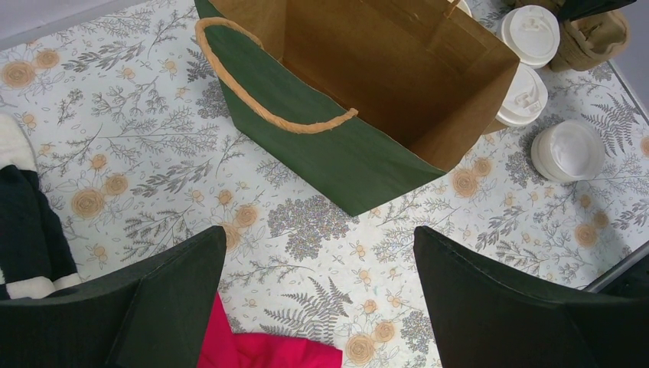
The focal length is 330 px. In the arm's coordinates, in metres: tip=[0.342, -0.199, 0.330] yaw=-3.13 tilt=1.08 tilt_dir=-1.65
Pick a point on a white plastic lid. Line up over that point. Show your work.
White plastic lid: pixel (526, 99)
Spot straight below the gripper: (288, 245)
Error right in the image ≈ 0.304 m
Error up in the image ≈ 0.189 m
Image right, in the arm's axes = (cos(yaw), sin(yaw)) = (cos(-3.13), sin(-3.13)) = (-1.000, -0.012)
Image up, in the arm's axes = (-sin(yaw), cos(yaw)) = (0.012, -1.000)
Move = error right · image right + error up · image up = 0.304 · (-1.000, -0.012) + 0.189 · (0.012, -1.000) = (-0.302, -0.193) m
New position = tip + move = (0.342, -0.199) + (-0.302, -0.193) = (0.040, -0.392) m
Length of the move = √((-0.302)² + (-0.193)²) = 0.358 m
Lined up to begin with (within 0.02 m)? 0.358 ≥ 0.02, so no
